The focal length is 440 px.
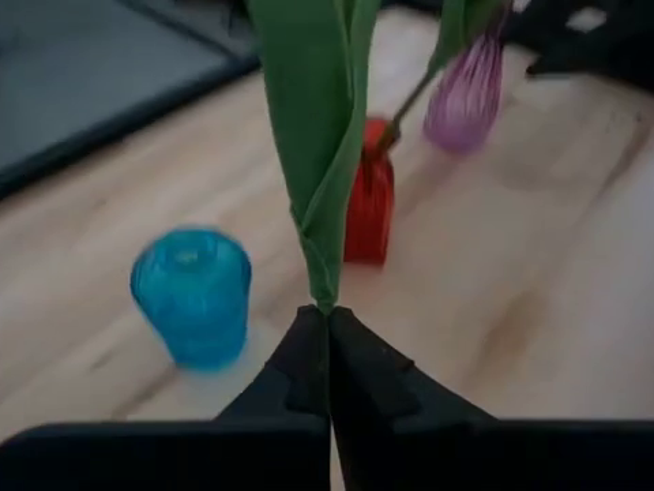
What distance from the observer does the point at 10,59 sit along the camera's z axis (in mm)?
1984

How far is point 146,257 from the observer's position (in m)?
0.247

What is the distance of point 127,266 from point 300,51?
309mm

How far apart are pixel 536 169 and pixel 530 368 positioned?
0.229m

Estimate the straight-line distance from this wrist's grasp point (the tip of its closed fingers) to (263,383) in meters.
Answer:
0.045

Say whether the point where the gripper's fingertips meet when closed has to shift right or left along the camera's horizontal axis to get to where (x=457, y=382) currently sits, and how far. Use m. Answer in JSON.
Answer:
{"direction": "right", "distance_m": 0.089}

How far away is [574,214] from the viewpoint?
0.430 meters

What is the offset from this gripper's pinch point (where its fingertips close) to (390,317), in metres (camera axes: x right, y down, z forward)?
(0.047, 0.034, 0.231)

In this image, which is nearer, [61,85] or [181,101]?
[181,101]

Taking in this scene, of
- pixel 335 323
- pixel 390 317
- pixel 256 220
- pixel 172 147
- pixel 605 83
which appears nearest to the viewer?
pixel 335 323

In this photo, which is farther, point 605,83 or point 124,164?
point 605,83

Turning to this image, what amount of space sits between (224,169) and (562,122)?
1.276 feet

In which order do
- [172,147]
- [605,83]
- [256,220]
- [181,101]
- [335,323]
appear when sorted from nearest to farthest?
1. [335,323]
2. [256,220]
3. [172,147]
4. [181,101]
5. [605,83]

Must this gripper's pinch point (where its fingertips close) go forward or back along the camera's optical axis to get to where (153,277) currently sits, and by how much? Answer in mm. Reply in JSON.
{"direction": "forward", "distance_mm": 129}

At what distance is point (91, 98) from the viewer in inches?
71.91

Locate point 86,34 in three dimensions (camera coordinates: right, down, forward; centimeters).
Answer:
(-124.6, -109.3, 218.0)

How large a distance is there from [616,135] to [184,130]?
47.9 cm

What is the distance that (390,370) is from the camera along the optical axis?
7.1 cm

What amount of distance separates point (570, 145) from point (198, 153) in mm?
399

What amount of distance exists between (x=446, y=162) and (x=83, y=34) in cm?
242.0

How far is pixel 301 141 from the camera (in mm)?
97

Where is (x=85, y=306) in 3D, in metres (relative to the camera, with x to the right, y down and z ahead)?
(-0.185, 0.046, 0.321)

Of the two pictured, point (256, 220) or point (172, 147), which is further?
point (172, 147)

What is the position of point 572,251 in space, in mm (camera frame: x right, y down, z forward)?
(212, 5, 400)

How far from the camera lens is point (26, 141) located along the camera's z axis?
161.4 centimetres

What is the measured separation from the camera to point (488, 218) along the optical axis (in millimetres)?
417

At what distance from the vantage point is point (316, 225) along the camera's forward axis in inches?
4.08
